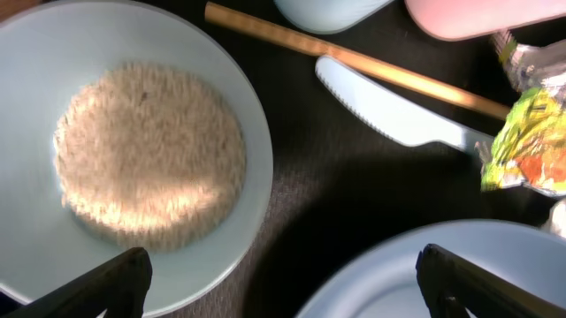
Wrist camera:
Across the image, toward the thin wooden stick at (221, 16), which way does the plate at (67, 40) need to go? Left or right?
right
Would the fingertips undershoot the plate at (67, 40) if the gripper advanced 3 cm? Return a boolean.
true
